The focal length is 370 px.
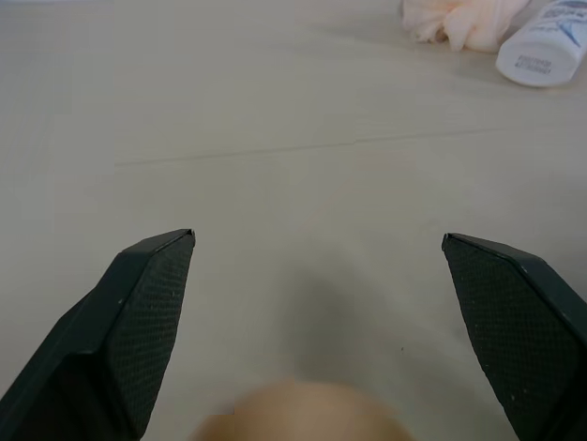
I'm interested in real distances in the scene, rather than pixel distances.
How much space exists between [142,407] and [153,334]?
0.52 inches

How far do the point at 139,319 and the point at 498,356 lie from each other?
0.071 metres

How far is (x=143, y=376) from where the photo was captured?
0.068 meters

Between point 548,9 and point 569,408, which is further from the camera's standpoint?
point 548,9

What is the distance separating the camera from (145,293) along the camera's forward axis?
0.069m

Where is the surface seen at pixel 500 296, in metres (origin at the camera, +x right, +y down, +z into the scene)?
(0.042, 0.016, 0.074)

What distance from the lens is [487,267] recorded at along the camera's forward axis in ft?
0.262

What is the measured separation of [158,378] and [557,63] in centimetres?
29.9

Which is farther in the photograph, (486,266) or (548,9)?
(548,9)

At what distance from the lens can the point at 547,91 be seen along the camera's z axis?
10.52 inches

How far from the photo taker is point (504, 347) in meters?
0.073

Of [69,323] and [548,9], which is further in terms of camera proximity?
[548,9]

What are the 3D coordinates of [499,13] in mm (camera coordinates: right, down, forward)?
(158, -159, 280)

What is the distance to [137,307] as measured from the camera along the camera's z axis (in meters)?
0.065

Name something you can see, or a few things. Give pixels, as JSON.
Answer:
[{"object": "loose egg", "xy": [300, 413]}]

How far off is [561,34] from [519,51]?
0.079 feet

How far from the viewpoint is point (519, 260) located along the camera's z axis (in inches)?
2.87

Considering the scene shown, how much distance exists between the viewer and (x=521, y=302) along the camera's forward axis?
0.222ft
